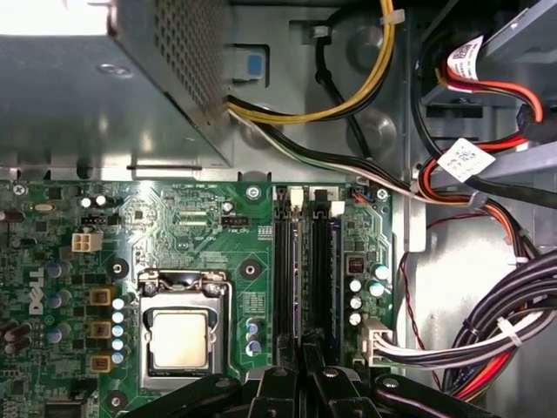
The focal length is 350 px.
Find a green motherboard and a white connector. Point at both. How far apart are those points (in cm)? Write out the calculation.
Green motherboard: at (137, 285), depth ~ 19.1 cm
White connector: at (372, 328), depth ~ 17.4 cm
Gap in the image plane ~ 12.7 cm
Depth gap = 19.1 - 17.4 = 1.7 cm
Distance = sqrt(gap in the image plane**2 + depth gap**2) = sqrt(12.7**2 + 1.7**2) = 12.8 cm
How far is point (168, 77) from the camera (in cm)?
8.2
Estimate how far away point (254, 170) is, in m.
0.206
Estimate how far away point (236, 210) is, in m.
0.195
